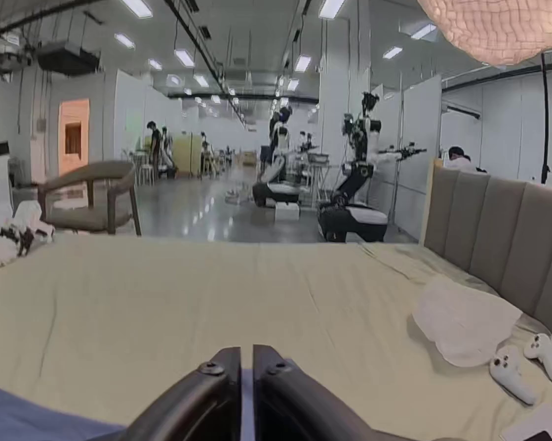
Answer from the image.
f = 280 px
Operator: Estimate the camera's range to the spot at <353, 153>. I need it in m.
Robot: 2.79
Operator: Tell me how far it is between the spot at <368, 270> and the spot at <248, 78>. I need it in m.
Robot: 8.24
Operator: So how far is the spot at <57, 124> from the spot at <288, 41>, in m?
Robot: 6.70
